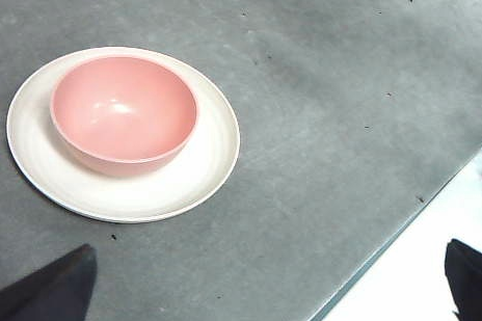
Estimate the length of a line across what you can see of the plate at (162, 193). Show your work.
True size ≈ 20.5 cm
Opposite edges: (6, 125), (239, 144)
Size in the image = √((239 − 6)² + (144 − 125)²) = 234 px
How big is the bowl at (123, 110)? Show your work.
True size ≈ 12.4 cm
Opposite edges: (77, 66), (170, 159)
Size in the image = √((170 − 77)² + (159 − 66)²) = 132 px
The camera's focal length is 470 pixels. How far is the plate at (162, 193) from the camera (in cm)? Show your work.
Distance = focal length × true size / size in the image = 470 × 20.5 / 234 = 41.2 cm
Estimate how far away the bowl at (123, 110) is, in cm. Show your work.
Distance = focal length × true size / size in the image = 470 × 12.4 / 132 = 44.2 cm
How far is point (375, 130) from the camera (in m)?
0.569
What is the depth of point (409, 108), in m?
0.616
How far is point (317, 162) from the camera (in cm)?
50.7
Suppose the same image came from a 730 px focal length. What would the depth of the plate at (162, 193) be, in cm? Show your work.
Distance = focal length × true size / size in the image = 730 × 20.5 / 234 = 64.0 cm
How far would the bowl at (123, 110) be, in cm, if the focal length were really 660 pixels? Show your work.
Distance = focal length × true size / size in the image = 660 × 12.4 / 132 = 62.0 cm
